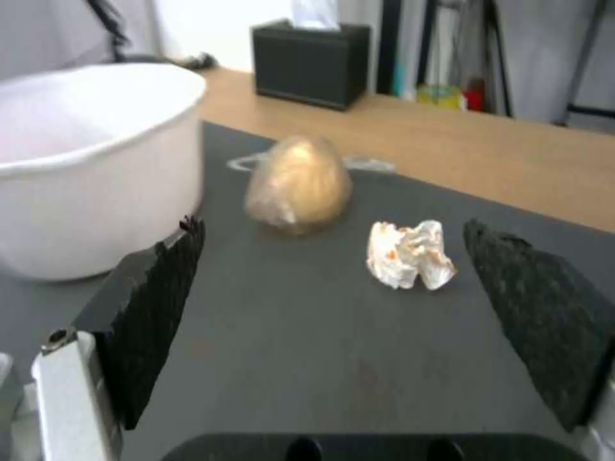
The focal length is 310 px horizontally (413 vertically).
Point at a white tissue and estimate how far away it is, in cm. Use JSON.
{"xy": [402, 253], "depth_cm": 25.9}
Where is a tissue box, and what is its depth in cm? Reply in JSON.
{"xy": [308, 66], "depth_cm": 56.3}
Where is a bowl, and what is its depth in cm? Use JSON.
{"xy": [101, 152], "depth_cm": 22.1}
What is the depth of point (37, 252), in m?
0.25
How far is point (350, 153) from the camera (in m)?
0.45
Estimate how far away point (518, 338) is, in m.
0.09
